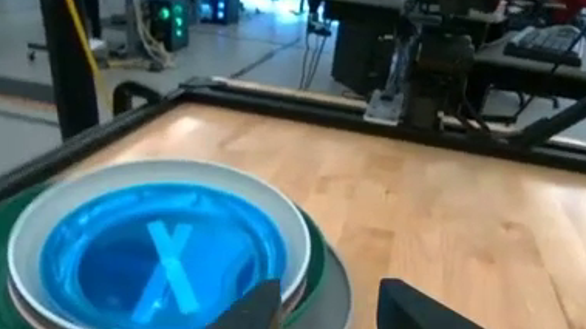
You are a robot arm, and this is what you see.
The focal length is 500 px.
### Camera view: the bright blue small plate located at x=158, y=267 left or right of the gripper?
left

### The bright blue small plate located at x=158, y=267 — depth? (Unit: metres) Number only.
0.335

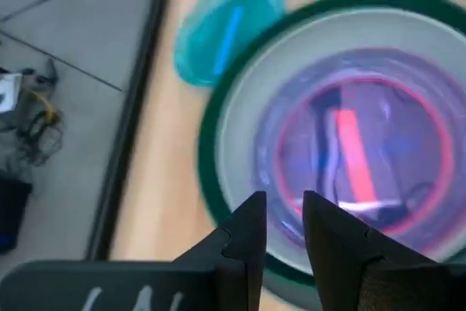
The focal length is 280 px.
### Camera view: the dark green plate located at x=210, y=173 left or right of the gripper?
left

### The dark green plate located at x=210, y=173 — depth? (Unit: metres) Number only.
0.250

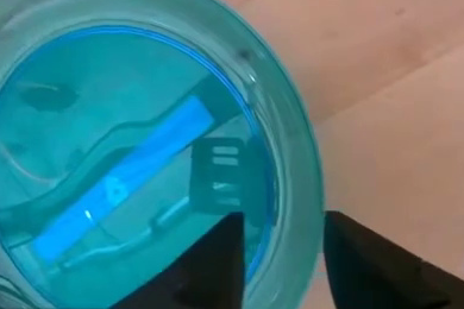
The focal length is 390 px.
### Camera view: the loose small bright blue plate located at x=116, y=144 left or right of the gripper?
left

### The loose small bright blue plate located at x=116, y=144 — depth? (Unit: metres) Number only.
0.146

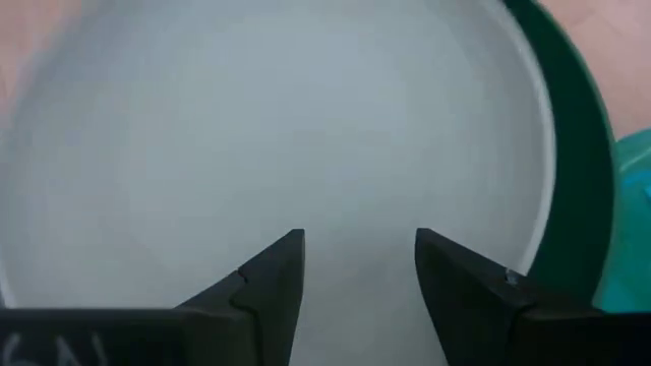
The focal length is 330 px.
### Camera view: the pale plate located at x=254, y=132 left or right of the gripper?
left

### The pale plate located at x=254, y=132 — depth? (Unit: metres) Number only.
0.181

